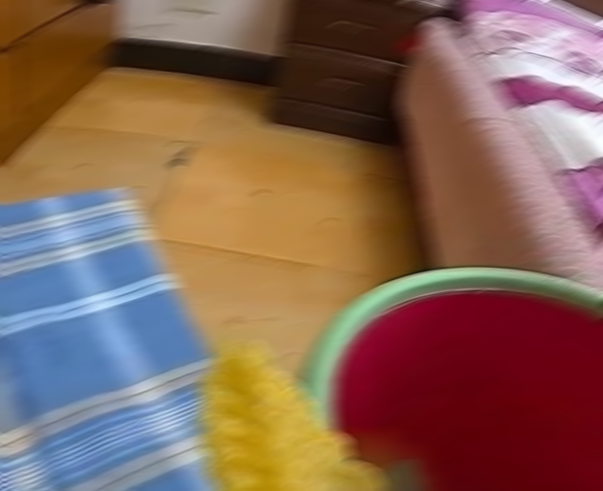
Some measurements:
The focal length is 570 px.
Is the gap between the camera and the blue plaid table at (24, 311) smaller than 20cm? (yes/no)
No.

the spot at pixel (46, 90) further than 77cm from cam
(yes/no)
Yes.

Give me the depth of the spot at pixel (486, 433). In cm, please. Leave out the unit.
36.0

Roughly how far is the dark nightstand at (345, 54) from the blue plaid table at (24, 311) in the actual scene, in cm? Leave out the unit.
158.8

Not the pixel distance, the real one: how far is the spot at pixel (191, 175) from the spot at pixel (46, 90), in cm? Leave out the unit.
53.4

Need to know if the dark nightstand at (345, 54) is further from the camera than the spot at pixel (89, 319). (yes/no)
Yes.

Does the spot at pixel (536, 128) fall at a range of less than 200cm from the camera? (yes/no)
Yes.

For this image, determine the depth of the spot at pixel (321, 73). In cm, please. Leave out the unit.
173.3

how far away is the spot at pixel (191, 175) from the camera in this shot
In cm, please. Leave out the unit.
150.6

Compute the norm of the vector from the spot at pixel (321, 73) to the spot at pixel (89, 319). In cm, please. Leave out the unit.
158.1

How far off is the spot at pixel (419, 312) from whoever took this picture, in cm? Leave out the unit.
30.4

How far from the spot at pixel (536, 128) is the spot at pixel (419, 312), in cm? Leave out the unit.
78.9

